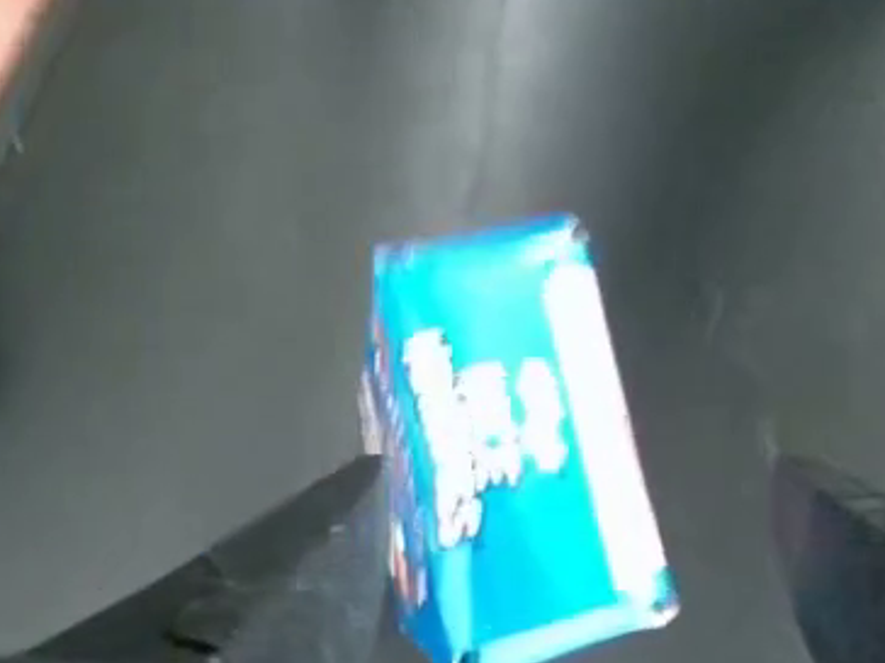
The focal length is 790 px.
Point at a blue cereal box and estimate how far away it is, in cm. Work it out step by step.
Location: (526, 557)
Opposite edges: (445, 238), (551, 657)
Size in pixels = √((551 − 445)² + (657 − 238)²) = 432 px
Actual size ≈ 7.5 cm
Depth = focal length × actual size ÷ size in pixels = 790 × 7.5 ÷ 432 = 13.7 cm
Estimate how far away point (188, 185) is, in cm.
26.4
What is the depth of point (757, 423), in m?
0.276
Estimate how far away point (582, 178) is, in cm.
28.8
